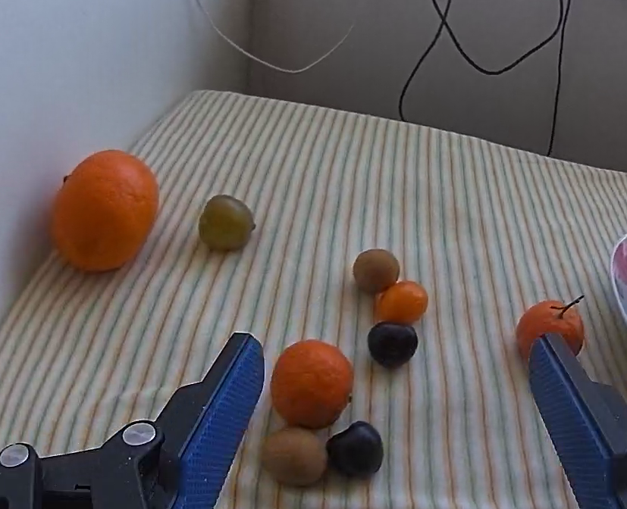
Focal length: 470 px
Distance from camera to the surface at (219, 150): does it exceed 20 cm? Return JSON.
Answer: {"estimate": true}
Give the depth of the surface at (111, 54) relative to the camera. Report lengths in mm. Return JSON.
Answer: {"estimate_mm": 283}
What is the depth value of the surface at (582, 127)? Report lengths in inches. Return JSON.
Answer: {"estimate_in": 21.2}
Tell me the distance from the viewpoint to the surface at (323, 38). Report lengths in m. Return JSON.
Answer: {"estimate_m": 0.531}
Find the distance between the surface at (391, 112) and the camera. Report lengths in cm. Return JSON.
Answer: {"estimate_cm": 57.9}
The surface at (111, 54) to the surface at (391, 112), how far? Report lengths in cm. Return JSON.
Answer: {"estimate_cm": 38.8}
